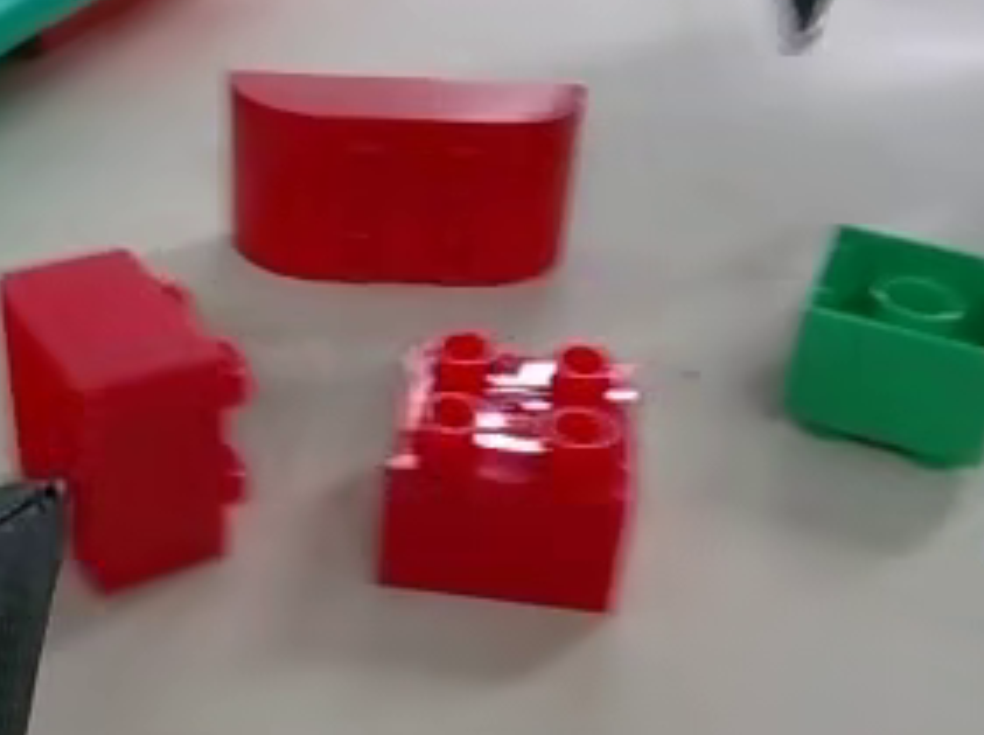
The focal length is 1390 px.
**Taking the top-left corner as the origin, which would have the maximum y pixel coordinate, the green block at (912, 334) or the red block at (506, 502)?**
the red block

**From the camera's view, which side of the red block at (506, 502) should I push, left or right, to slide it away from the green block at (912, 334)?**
right

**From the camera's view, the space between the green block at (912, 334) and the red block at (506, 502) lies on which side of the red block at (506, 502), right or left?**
right

